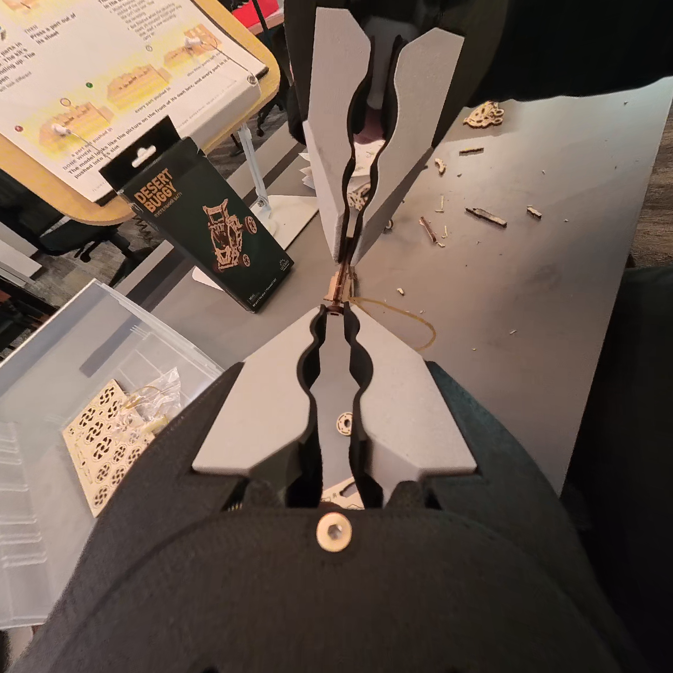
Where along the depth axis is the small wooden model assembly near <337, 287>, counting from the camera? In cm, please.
14.9 cm
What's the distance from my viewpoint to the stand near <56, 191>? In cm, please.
29.1 cm
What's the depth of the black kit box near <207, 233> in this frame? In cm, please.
32.5 cm
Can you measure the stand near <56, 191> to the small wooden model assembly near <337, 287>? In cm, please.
34.5 cm
